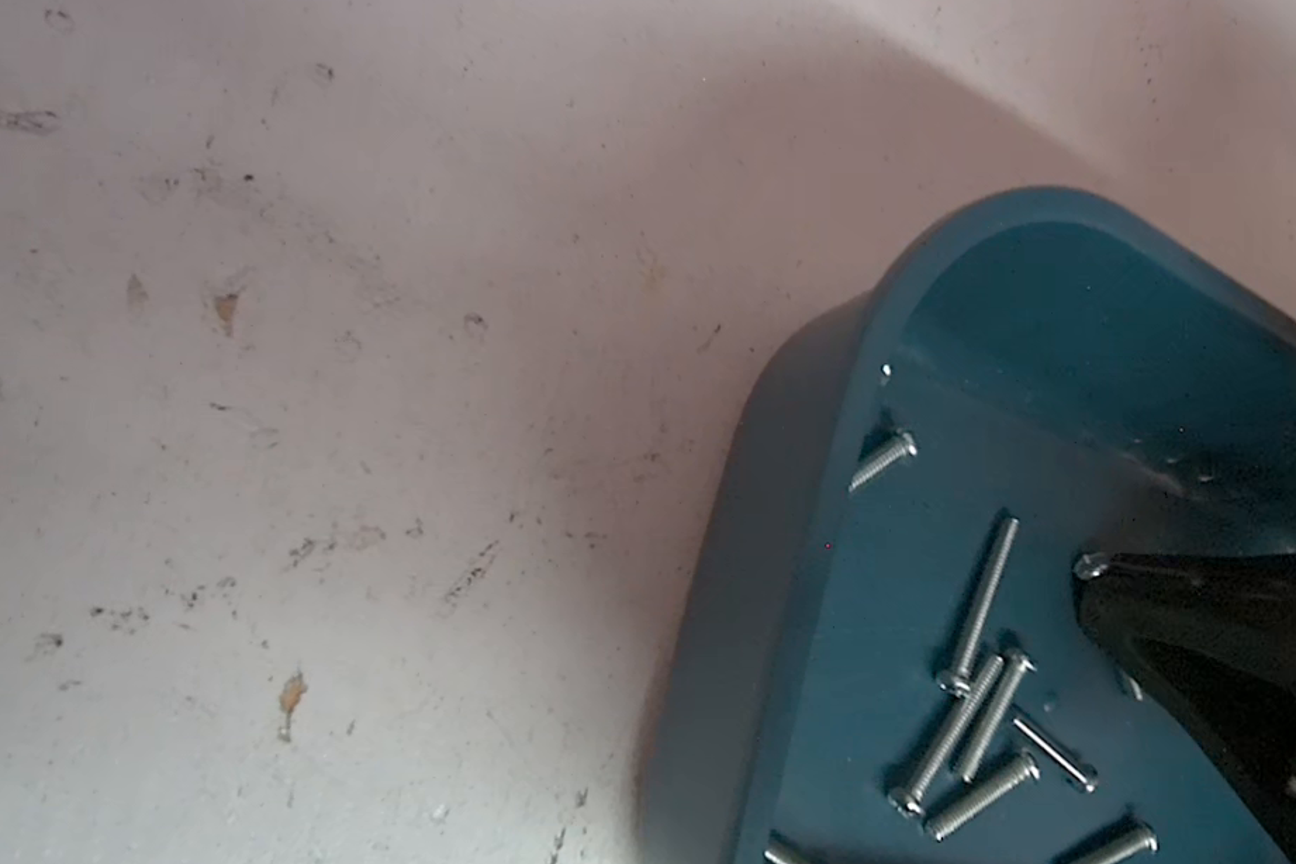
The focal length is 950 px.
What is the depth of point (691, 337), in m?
0.199
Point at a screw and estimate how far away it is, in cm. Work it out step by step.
Position in the image: (1015, 771)
Opposite edges: (928, 830), (1035, 759)
Size in pixels = √((1035 − 928)² + (830 − 759)²) = 128 px
Real size ≈ 3.3 cm
Depth = focal length × real size / size in pixels = 950 × 3.3 / 128 = 24.5 cm
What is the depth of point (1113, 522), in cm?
25.9
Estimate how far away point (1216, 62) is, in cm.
28.1
